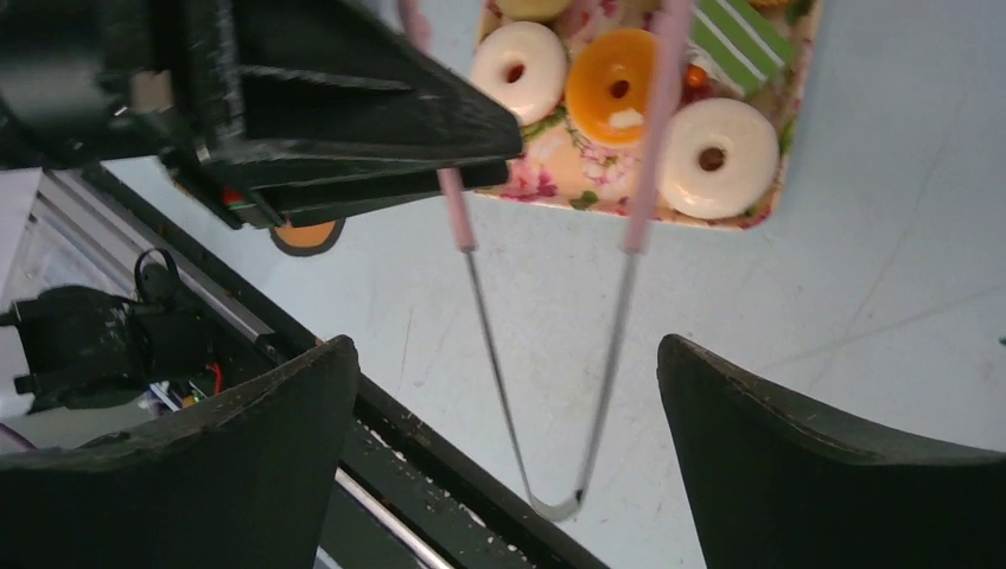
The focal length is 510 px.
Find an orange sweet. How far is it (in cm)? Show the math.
Location: (609, 80)
Endpoints: (598, 143), (618, 30)
Apparent size = sqrt((618 - 598)**2 + (143 - 30)**2) = 115 px
Physical size ~ 6.8 cm
Distance = focal length * physical size / apparent size = 510 * 6.8 / 115 = 30.2 cm
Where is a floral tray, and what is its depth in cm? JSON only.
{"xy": [574, 174], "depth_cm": 35.3}
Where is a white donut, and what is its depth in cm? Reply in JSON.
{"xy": [519, 68], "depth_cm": 34.3}
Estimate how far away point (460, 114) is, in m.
0.149
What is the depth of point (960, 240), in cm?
27.8
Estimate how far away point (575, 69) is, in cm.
31.9
